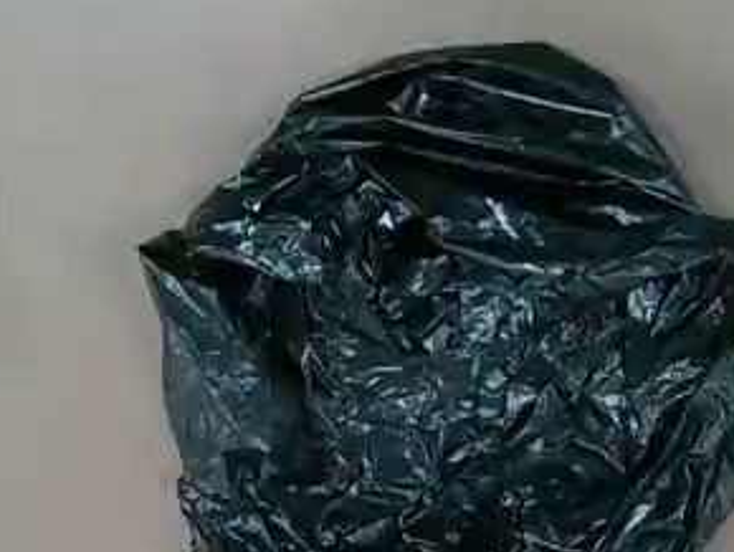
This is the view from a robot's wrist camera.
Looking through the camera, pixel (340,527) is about 57.3 cm away.
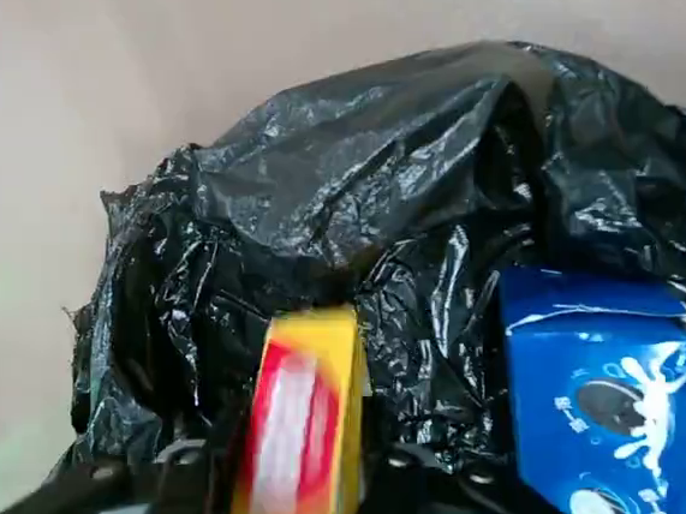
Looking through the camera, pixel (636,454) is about 14.8 cm away.
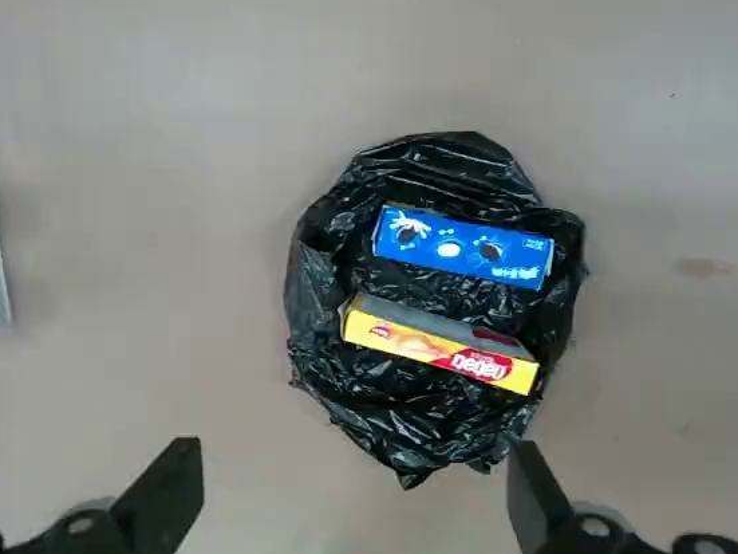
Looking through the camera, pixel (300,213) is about 58.3 cm away.
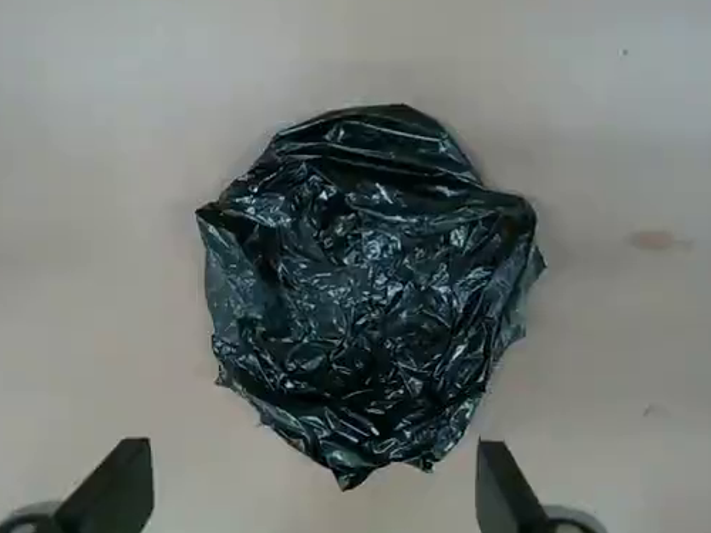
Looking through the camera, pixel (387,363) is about 60.6 cm away.
